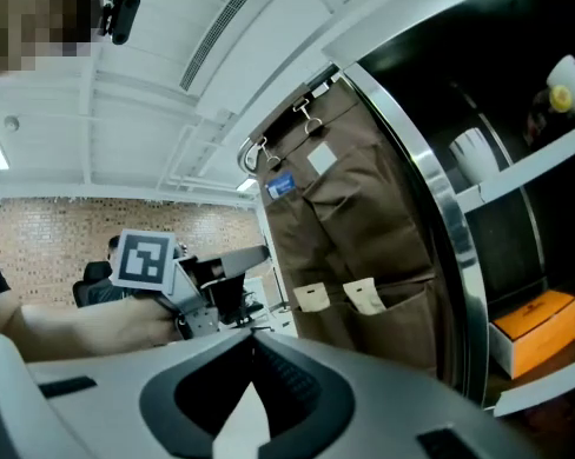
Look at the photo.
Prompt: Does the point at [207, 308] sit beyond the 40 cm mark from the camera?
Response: Nope

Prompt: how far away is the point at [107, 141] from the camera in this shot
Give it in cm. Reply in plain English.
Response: 151.7 cm.

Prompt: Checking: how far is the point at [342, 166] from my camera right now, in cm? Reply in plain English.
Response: Roughly 21.3 cm from the viewpoint.

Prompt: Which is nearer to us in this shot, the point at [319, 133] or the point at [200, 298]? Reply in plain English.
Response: That would be the point at [200, 298].

